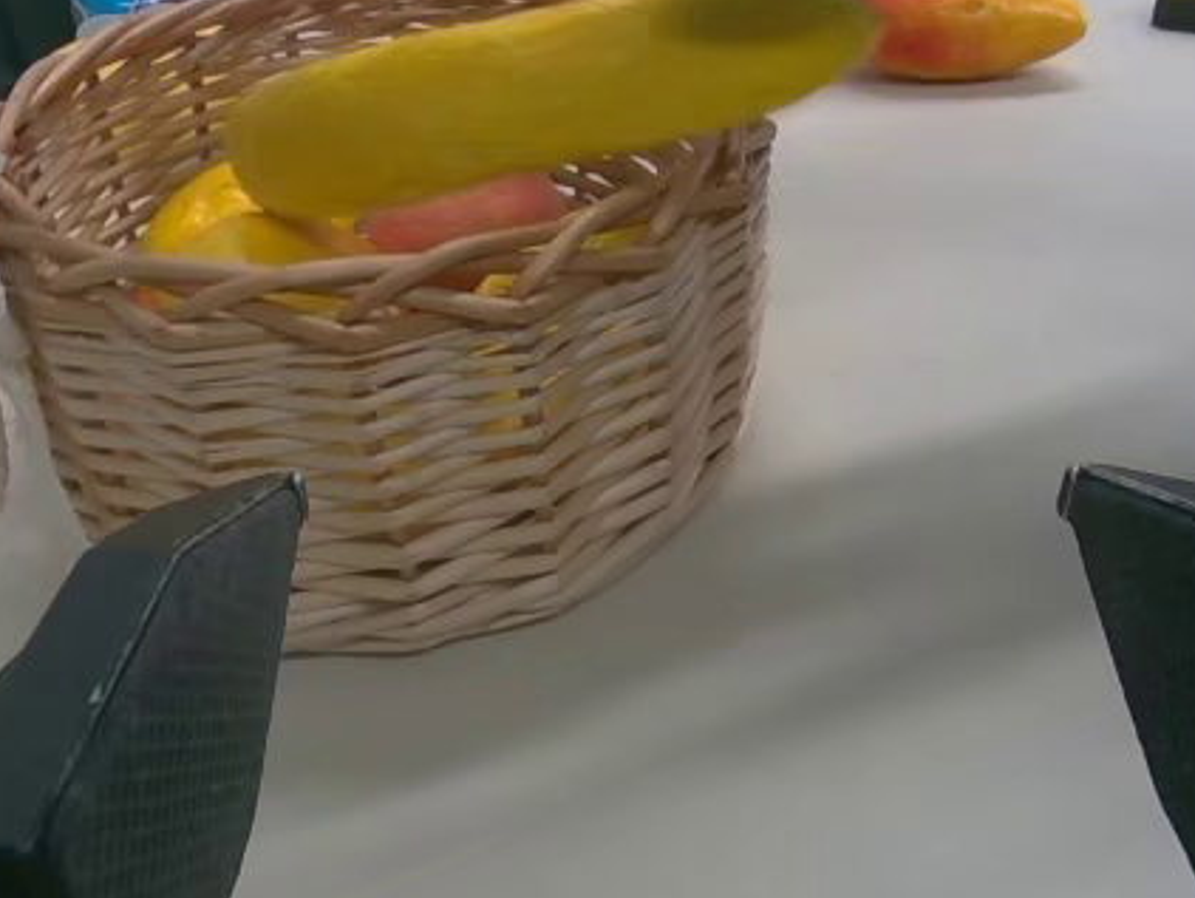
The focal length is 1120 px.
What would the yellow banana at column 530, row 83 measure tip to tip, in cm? 13.3
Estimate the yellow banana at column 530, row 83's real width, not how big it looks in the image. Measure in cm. 3.1
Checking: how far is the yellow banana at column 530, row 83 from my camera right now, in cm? 21.5
